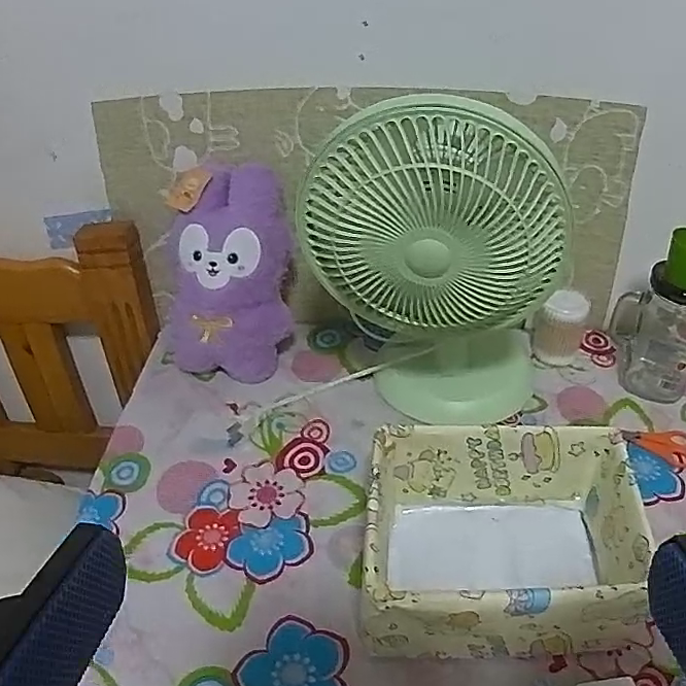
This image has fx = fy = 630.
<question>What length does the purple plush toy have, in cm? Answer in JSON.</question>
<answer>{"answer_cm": 22.4}</answer>
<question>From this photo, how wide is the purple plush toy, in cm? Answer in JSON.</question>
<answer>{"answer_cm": 11.0}</answer>
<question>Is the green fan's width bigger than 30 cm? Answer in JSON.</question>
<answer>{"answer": false}</answer>
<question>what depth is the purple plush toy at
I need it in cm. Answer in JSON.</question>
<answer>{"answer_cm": 64.0}</answer>
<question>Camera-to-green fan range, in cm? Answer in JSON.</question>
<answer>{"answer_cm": 44.0}</answer>
